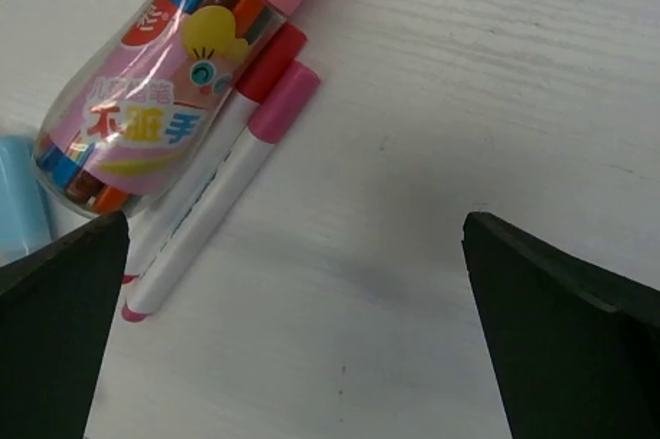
Input: What's the approach distance from the fingertips to the marker tube at (179, 87)? Report lengths in metres. Digits only.
Output: 0.05
Input: Find the left/right offset of the marker tube at (179, 87) relative to the tips of the gripper. Report lengths in metres. Digits only. Count right as positive.
Output: -0.04
